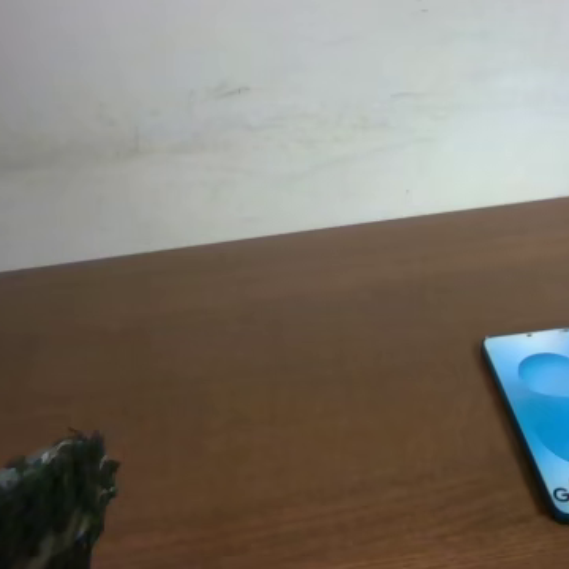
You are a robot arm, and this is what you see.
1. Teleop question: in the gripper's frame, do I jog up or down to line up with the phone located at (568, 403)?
It's down in the gripper's frame.
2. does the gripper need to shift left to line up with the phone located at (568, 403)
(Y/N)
N
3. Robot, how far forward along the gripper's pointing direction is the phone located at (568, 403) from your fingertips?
Still 19.3 centimetres.
